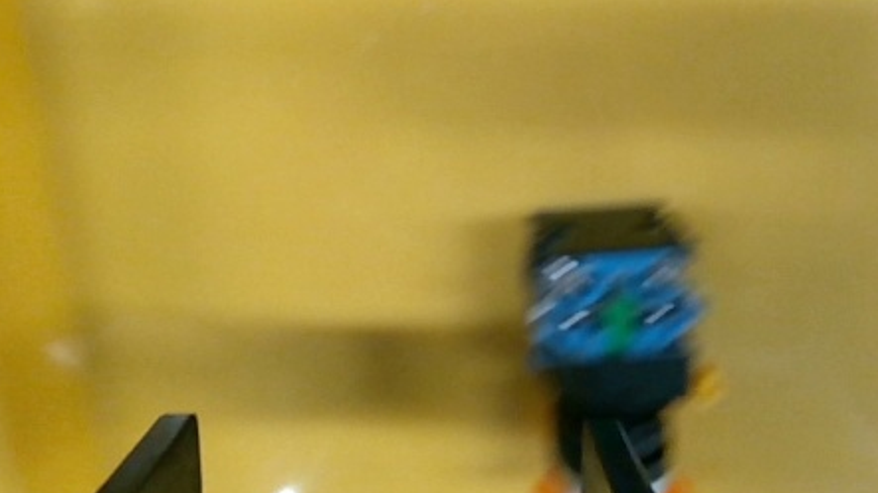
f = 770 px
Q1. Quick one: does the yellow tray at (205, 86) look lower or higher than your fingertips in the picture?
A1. The yellow tray at (205, 86) is higher in the picture.

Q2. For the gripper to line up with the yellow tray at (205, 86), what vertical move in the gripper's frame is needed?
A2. It's 77 mm up.

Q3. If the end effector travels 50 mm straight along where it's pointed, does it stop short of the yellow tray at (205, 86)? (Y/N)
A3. N

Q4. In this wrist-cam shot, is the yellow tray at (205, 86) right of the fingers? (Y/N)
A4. N

